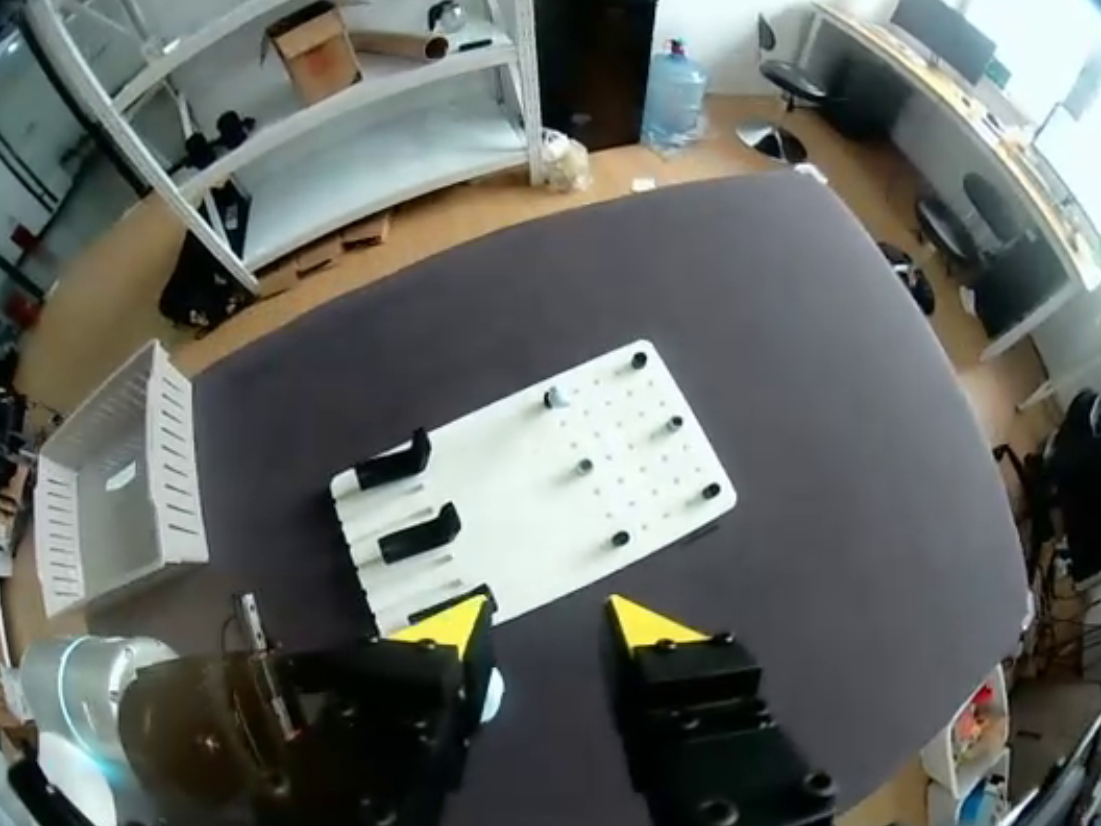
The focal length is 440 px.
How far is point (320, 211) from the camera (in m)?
1.22
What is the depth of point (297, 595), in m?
0.32
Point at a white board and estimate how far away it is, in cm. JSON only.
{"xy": [541, 520], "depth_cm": 32.6}
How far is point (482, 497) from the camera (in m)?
0.33
